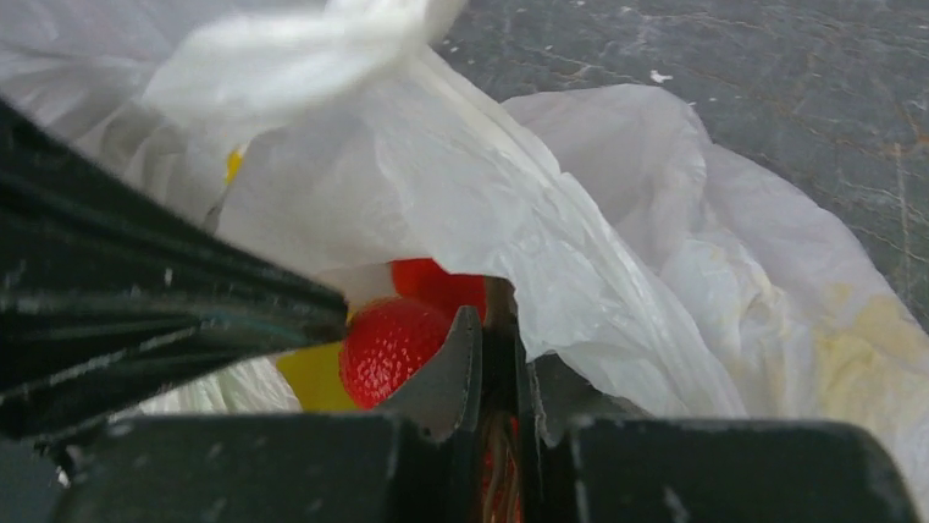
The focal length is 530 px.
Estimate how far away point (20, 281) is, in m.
0.09
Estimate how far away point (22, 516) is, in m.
0.28
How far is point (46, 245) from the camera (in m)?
0.10
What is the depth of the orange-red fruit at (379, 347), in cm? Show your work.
Real size ≈ 3.4 cm
Edge pixels: (341, 383), (427, 304)
Size in the image = √((427 - 341)² + (383 - 304)²) = 117 px
Distance from the camera = focal length × real size / size in the image = 530 × 3.4 / 117 = 15.4 cm
